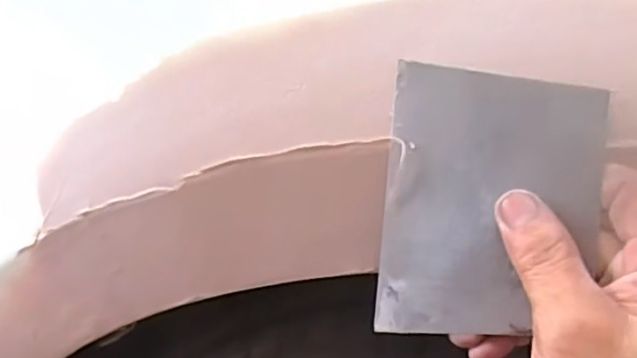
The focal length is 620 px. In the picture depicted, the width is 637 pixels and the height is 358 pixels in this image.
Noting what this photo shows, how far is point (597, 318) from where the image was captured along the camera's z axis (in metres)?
0.219

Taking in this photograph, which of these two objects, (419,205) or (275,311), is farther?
(275,311)

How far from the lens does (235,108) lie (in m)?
0.298

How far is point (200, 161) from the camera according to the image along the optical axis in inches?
12.04

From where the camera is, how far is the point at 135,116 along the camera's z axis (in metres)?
0.314

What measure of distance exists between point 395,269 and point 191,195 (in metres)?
0.108

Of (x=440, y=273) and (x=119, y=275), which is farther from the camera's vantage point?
(x=119, y=275)

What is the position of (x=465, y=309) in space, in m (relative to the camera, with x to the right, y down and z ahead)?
(0.065, 0.057, 0.271)

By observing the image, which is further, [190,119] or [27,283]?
[27,283]

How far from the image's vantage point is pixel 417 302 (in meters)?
0.278

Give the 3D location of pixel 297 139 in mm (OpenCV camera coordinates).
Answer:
(-10, -18, 292)

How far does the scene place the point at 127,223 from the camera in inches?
12.80

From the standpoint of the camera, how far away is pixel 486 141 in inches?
10.58

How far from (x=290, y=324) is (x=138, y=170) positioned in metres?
0.153

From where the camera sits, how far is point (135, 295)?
33.8cm

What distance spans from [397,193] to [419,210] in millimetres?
12

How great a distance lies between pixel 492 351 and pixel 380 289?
5.5cm

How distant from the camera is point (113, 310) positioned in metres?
0.348

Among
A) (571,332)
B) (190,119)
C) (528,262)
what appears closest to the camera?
(571,332)

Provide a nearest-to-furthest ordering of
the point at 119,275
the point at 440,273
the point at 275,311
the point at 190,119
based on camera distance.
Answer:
1. the point at 440,273
2. the point at 190,119
3. the point at 119,275
4. the point at 275,311

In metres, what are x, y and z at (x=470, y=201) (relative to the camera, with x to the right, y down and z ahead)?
(0.067, 0.010, 0.272)

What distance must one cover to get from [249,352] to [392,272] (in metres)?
0.175

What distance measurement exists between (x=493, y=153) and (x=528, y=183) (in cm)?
2.0
